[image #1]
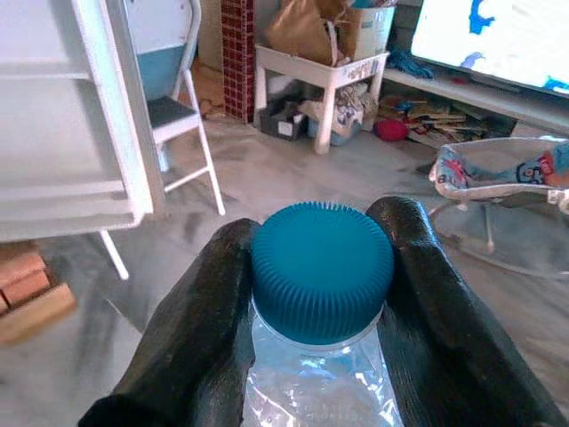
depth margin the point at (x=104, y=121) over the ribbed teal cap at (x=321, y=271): 26 inches.
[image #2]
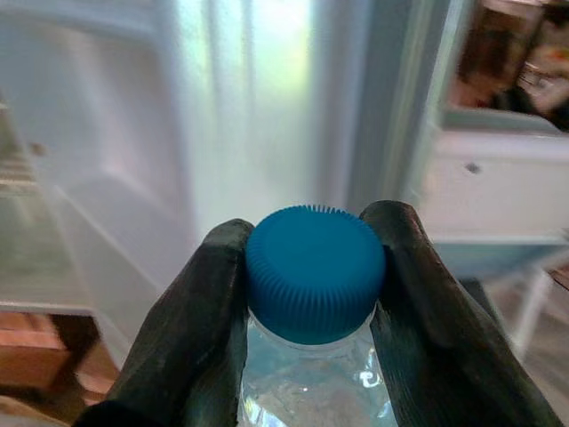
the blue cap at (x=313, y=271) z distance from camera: 3 inches.
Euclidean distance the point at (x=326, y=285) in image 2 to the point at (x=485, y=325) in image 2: 1 inch.
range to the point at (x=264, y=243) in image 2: 3 inches.
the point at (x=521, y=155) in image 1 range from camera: 50 inches.
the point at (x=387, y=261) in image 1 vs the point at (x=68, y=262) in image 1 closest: The point at (x=387, y=261) in image 1.
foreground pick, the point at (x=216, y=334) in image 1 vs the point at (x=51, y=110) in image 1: The point at (x=216, y=334) in image 1.
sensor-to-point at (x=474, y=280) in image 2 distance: 22 inches.
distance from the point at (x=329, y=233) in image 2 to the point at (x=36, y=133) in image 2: 16 inches.
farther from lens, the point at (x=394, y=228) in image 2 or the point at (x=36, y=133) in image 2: The point at (x=36, y=133) in image 2.
